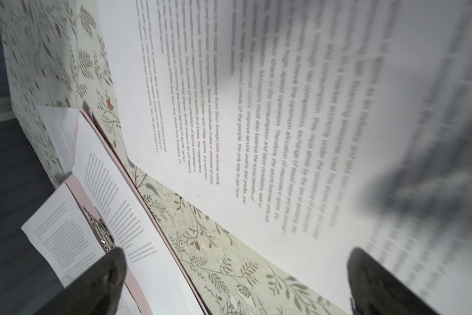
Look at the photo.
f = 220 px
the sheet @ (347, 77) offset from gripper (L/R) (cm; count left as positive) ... -5
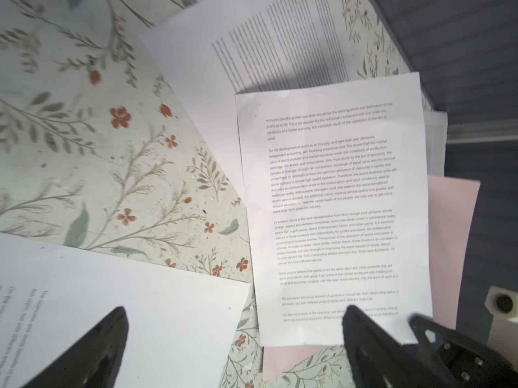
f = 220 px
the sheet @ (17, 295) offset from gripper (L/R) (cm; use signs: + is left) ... 16
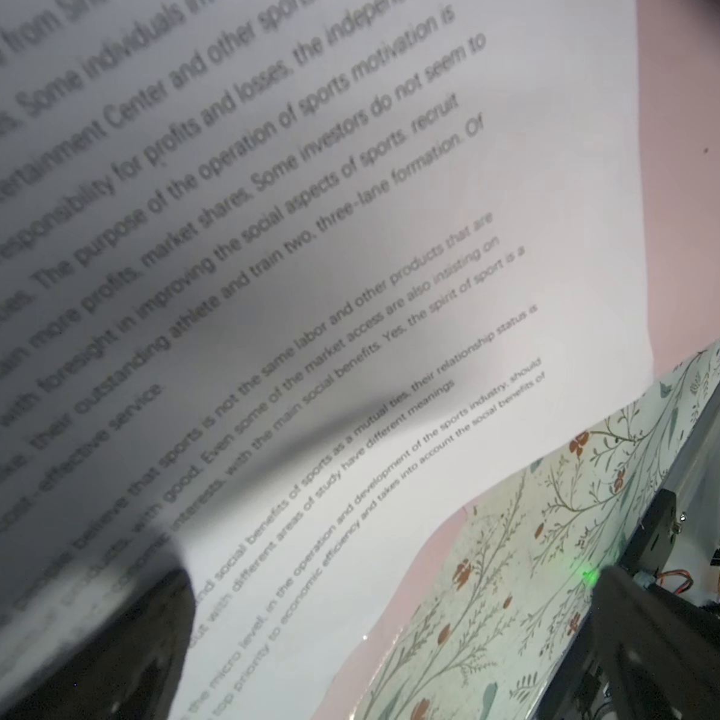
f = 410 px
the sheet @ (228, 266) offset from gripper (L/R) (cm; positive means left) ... 3
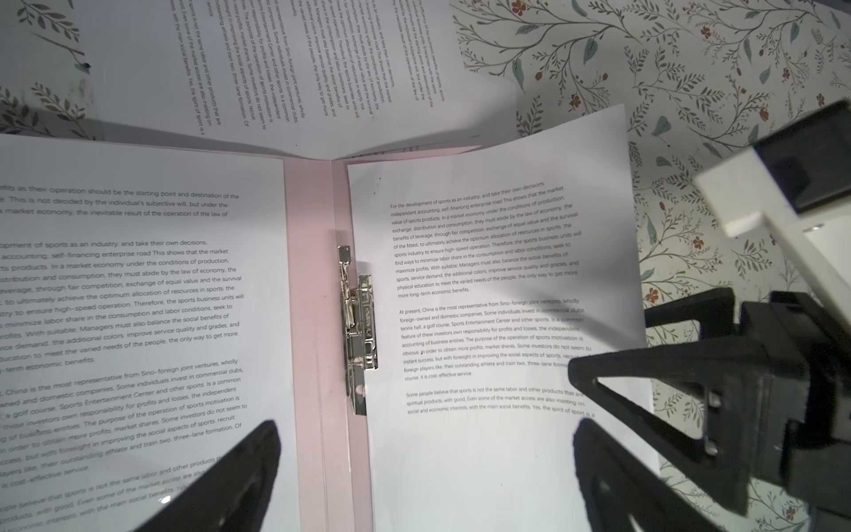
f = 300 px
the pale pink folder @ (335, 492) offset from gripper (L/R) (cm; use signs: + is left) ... 7
